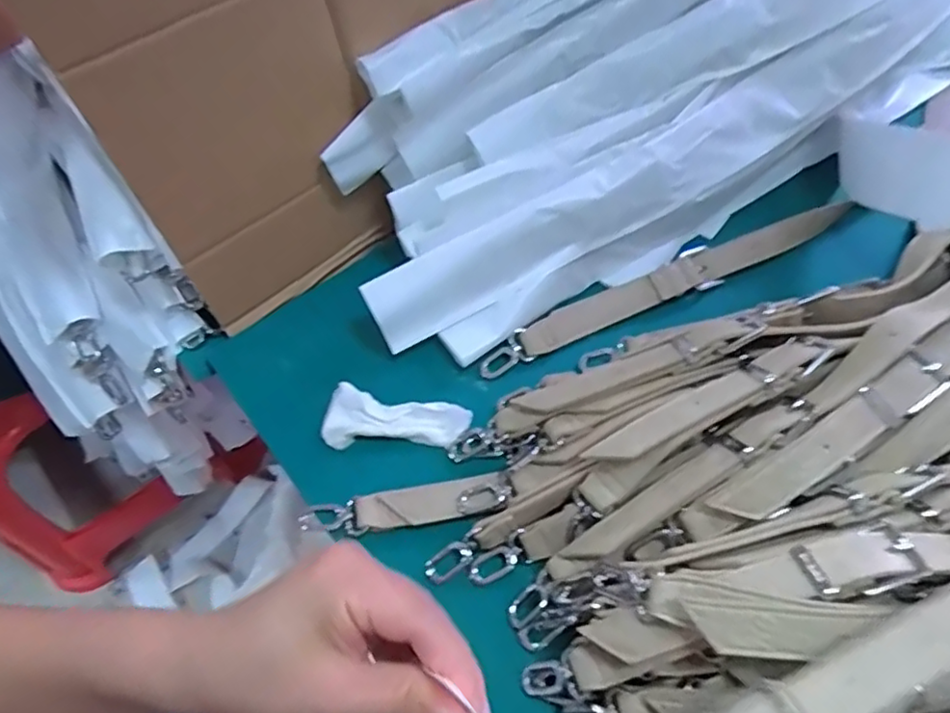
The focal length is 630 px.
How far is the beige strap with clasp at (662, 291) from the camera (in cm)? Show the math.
Edges: (479, 365), (852, 203)
Actual size ≈ 31.5 cm
Size in pixels = √((852 - 479)² + (365 - 203)²) = 407 px
Depth = focal length × actual size / size in pixels = 630 × 31.5 / 407 = 48.8 cm
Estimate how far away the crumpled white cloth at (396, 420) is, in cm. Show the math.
Edges: (329, 401), (467, 429)
Actual size ≈ 9.5 cm
Size in pixels = √((467 - 329)² + (429 - 401)²) = 141 px
Depth = focal length × actual size / size in pixels = 630 × 9.5 / 141 = 42.4 cm
